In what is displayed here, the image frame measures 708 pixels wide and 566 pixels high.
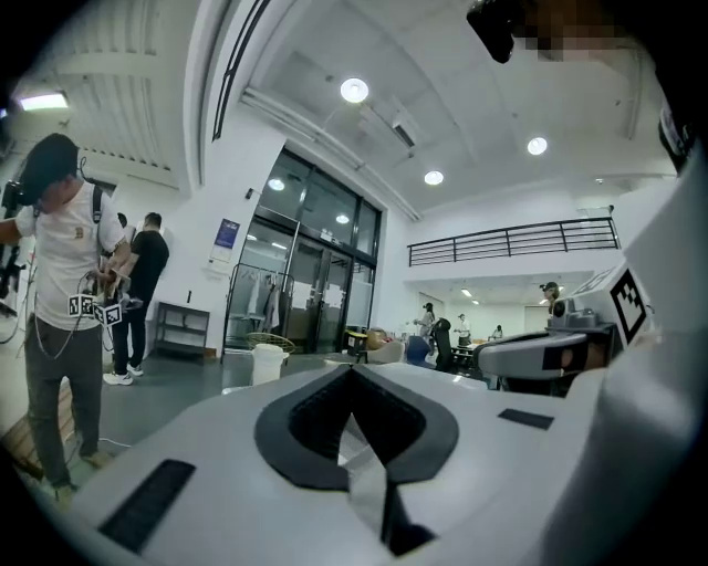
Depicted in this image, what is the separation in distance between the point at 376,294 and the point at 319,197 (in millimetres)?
2888

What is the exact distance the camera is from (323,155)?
332.6 centimetres

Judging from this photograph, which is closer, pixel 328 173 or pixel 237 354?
pixel 237 354

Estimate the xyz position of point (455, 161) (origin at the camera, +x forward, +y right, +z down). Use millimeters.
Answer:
(3434, 2829, -3287)

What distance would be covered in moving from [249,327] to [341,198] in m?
3.71

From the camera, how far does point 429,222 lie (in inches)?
199.82

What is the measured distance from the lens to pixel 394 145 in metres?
3.42

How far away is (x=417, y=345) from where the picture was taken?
7.632ft

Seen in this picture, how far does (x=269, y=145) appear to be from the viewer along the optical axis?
252.9cm

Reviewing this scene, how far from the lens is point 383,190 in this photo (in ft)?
14.55

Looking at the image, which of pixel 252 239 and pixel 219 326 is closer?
pixel 219 326

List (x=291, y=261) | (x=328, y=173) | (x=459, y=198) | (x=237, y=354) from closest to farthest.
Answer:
(x=237, y=354) → (x=291, y=261) → (x=328, y=173) → (x=459, y=198)

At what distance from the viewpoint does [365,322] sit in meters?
4.45

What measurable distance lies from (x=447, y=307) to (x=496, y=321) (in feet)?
6.67

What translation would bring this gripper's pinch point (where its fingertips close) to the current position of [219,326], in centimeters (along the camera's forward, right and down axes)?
(193.7, -190.5, 56.7)

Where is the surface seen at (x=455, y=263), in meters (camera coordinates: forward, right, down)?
(4.184, 2.945, -0.579)

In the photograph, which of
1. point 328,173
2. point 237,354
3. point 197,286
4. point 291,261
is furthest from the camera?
point 328,173

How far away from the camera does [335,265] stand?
3.90 meters

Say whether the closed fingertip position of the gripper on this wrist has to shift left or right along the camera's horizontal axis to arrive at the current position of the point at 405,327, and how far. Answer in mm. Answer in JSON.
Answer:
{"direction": "right", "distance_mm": 1635}

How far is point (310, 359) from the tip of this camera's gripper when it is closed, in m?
3.29

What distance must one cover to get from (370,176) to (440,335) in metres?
4.13

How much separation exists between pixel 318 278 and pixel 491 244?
444.2 centimetres

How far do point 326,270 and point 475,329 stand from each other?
19.555 feet

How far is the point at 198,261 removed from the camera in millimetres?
1882

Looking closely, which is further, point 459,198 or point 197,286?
point 459,198

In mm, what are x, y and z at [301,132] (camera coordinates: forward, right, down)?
(2715, -1007, -3211)

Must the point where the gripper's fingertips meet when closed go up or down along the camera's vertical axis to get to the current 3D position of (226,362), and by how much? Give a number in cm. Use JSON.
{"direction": "down", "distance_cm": 105.2}
